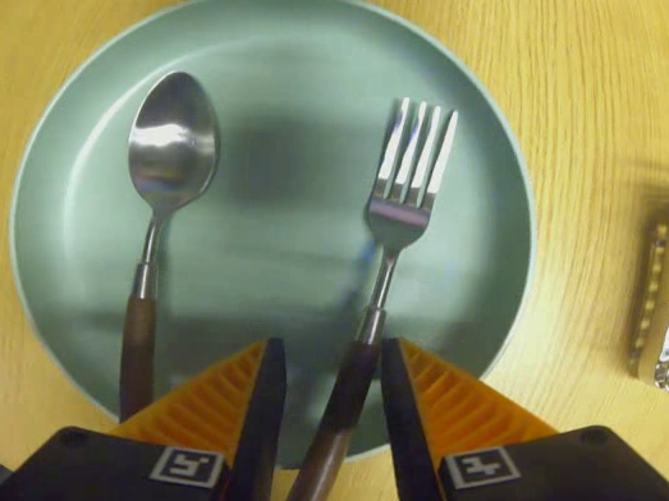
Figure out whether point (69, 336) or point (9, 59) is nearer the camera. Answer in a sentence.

Pretty sure it's point (69, 336).

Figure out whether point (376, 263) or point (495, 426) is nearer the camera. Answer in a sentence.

Pretty sure it's point (495, 426).

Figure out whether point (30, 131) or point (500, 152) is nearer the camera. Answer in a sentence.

Pretty sure it's point (500, 152).

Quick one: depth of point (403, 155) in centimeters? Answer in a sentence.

It's roughly 16.6 cm from the lens.

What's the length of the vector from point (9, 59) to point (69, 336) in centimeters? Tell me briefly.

About 20.1 cm.

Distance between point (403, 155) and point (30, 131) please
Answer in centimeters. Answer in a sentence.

It's about 19.9 cm.

